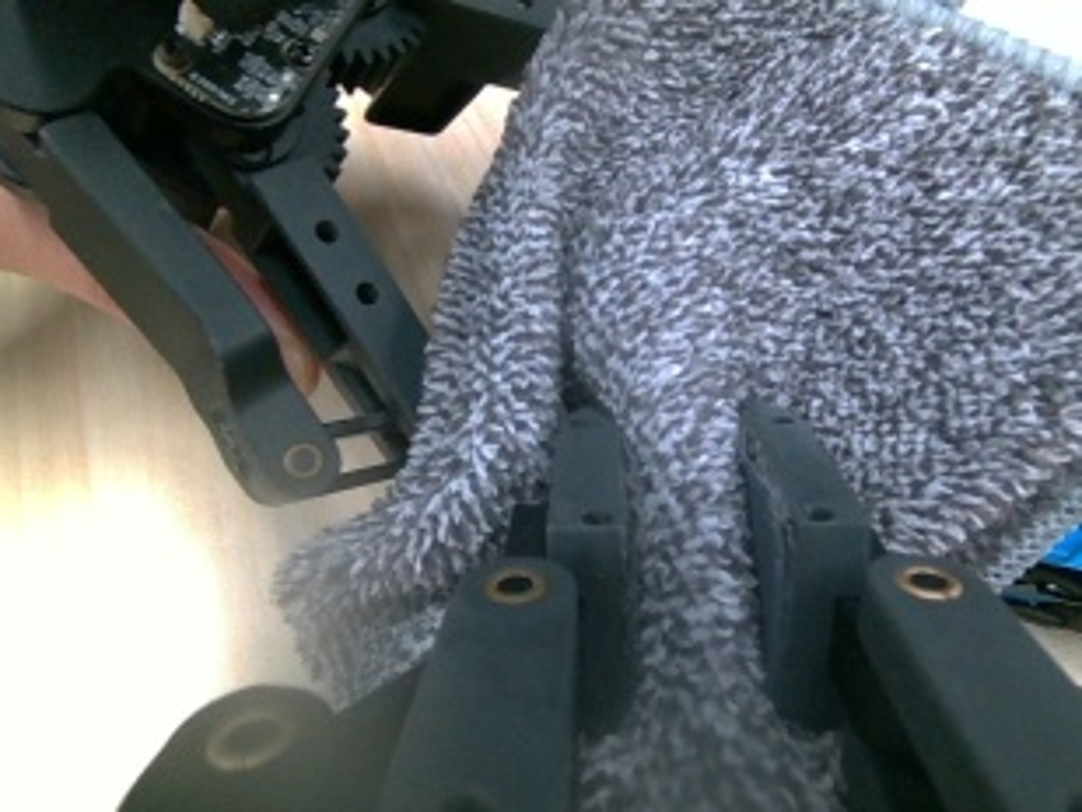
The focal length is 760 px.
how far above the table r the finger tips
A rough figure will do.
41 millimeters
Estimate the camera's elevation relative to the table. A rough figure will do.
146 millimeters
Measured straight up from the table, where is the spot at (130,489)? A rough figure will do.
0 millimeters
